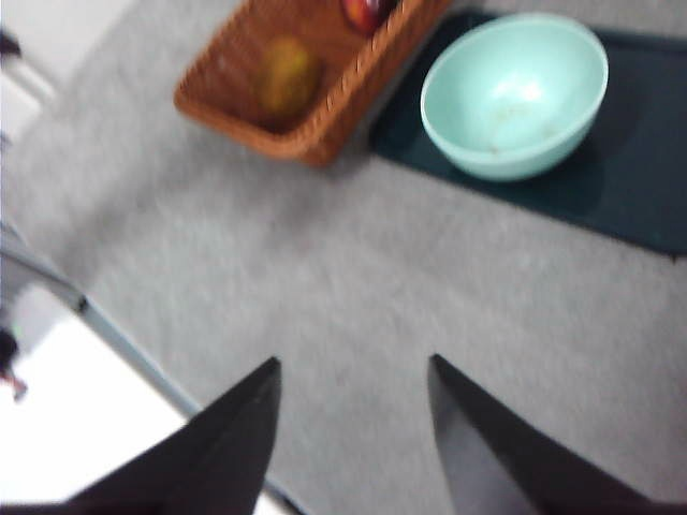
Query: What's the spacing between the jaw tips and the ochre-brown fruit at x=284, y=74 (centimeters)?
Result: Approx. 37.0 centimeters.
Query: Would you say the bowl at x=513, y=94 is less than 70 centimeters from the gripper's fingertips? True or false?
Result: True.
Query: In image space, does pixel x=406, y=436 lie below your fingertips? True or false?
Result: True.
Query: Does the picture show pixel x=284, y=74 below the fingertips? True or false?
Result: False.
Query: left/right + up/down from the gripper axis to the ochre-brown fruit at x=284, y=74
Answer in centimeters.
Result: Left by 6.0 centimeters, then up by 6.7 centimeters.
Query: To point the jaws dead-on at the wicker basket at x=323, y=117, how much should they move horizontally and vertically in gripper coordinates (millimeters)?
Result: Left by 22 millimeters, then up by 36 millimeters.
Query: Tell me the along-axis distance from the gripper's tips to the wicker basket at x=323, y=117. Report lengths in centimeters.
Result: Approx. 28.7 centimeters.
